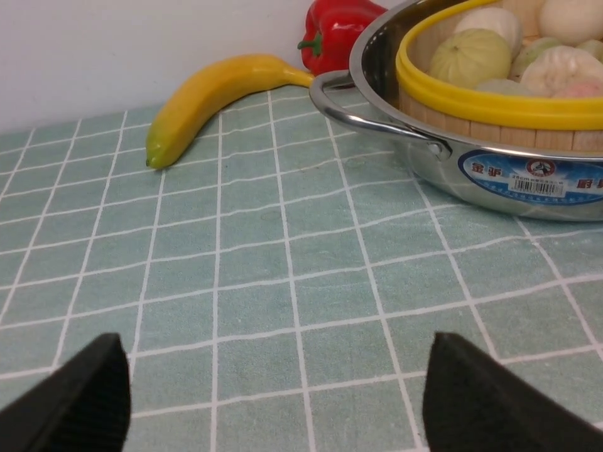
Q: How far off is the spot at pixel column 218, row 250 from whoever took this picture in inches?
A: 14.3 inches
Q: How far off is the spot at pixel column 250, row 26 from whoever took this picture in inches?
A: 20.5 inches
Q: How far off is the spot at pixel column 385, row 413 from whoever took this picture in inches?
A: 10.2 inches
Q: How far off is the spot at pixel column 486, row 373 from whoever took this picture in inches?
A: 3.8 inches
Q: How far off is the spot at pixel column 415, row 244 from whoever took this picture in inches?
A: 13.5 inches
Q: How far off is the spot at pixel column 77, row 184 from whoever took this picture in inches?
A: 17.8 inches
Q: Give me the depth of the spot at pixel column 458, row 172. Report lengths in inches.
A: 12.8 inches
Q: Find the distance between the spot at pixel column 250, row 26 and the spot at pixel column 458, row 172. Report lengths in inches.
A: 11.2 inches
